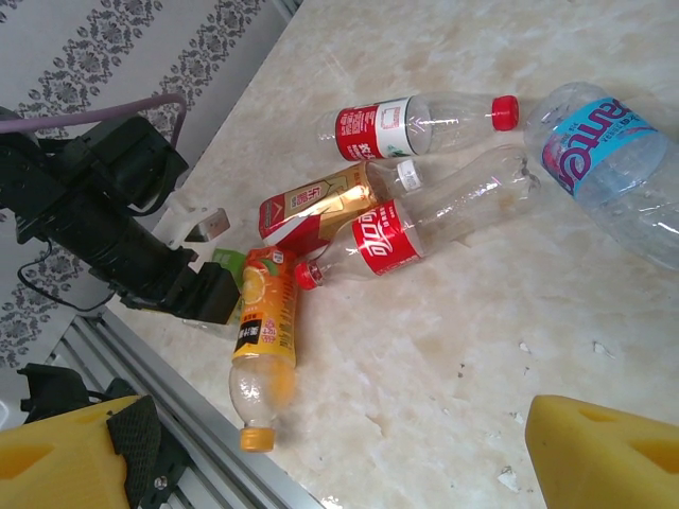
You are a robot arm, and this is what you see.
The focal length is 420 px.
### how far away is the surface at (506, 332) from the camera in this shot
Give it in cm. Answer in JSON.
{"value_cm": 34.1}

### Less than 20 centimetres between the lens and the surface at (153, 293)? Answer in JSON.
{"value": false}

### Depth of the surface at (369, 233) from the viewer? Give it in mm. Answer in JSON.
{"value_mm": 381}

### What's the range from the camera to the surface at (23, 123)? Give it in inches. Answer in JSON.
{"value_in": 11.0}

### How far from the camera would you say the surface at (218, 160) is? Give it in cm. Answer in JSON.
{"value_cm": 70.2}

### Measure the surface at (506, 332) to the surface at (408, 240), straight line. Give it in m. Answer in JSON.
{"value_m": 0.112}

